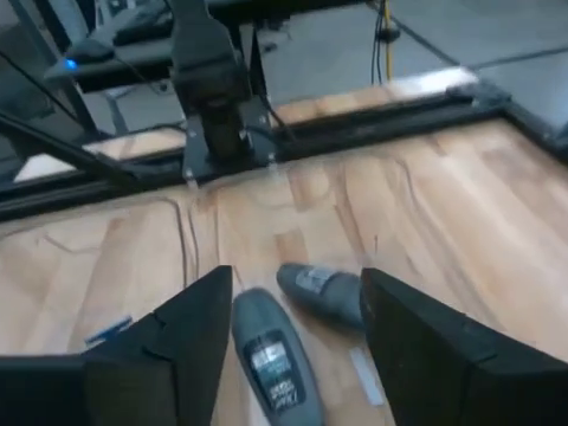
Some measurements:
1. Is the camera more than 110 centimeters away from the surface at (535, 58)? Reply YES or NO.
YES
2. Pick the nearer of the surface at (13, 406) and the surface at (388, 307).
The surface at (13, 406)
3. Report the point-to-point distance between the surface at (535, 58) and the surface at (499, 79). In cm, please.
39.2 centimeters
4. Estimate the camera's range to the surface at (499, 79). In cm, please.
237.5 centimeters
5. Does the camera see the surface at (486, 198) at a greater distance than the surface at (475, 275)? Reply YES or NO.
YES
